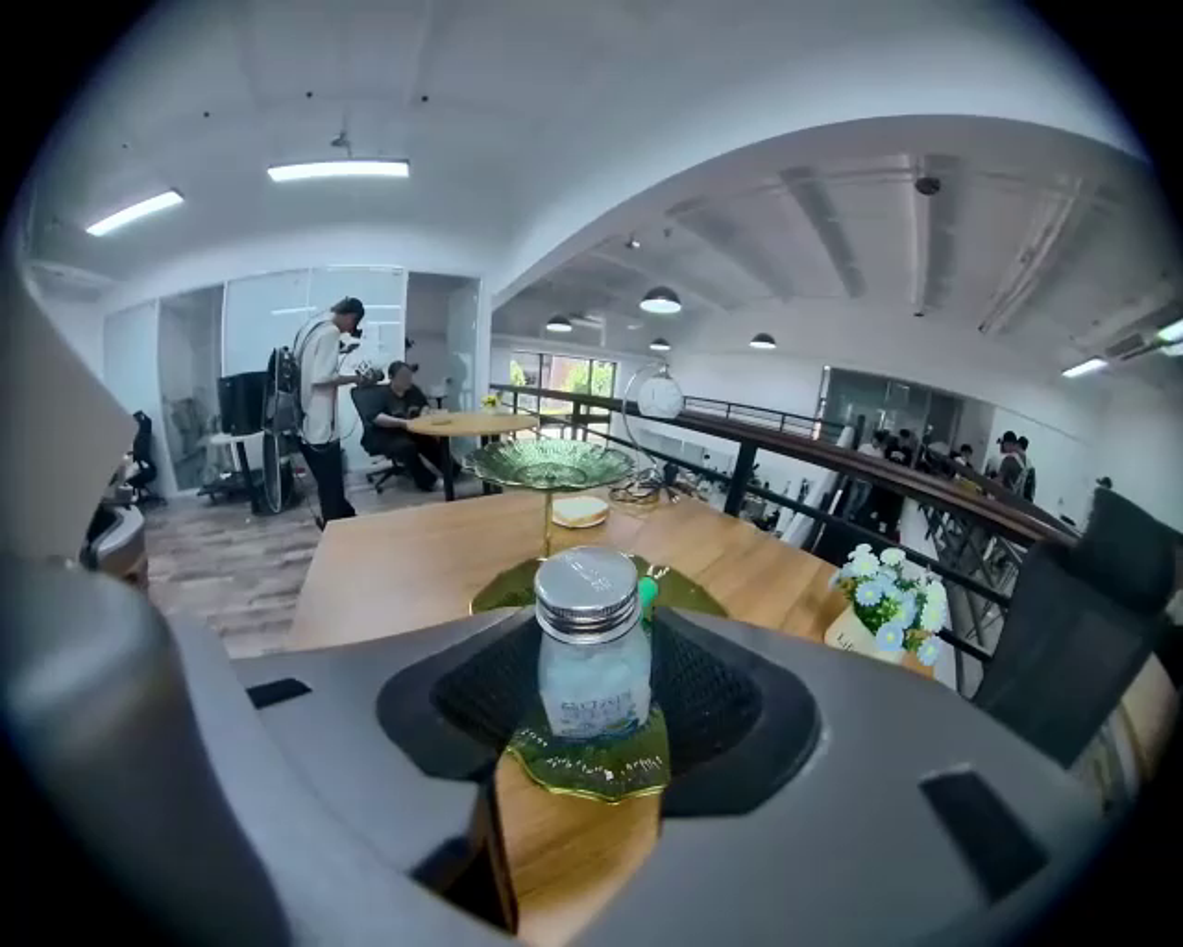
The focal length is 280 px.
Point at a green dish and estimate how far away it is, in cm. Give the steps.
Location: (540, 465)
Opposite edges: (466, 465), (633, 465)
Apparent size = 633 - 466 = 167 px
Actual size: about 16.2 cm
Depth = focal length * actual size / apparent size = 280 * 16.2 / 167 = 27.2 cm
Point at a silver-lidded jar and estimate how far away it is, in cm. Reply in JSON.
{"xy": [594, 655], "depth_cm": 9.2}
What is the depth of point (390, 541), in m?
0.510
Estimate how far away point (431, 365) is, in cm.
383.0
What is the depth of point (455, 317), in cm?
340.9
